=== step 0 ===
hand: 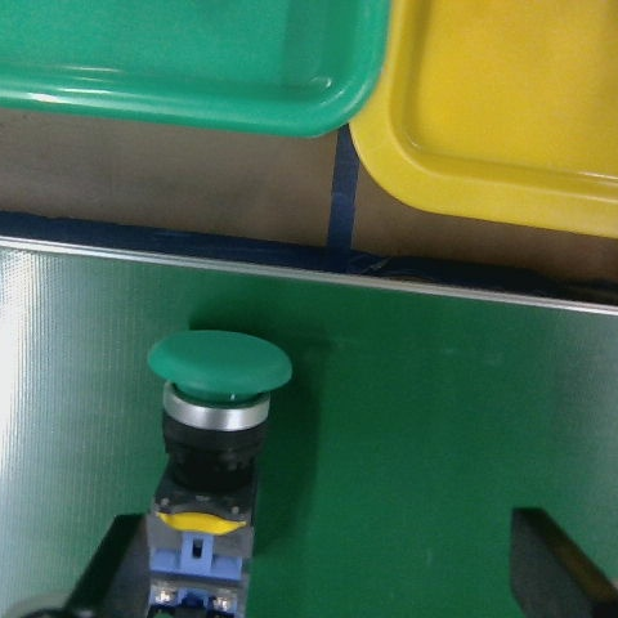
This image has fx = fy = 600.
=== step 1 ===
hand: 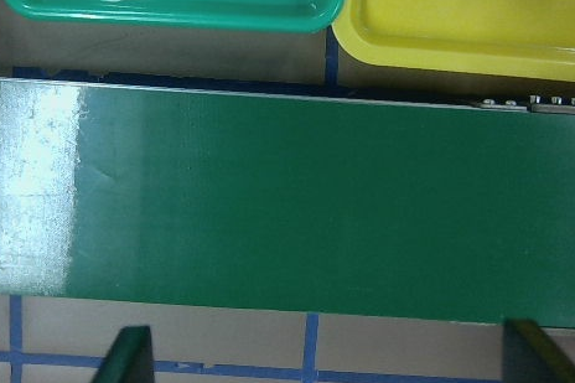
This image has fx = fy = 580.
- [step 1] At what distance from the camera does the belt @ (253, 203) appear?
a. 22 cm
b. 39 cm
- b
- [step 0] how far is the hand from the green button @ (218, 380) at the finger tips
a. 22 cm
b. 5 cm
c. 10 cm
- b
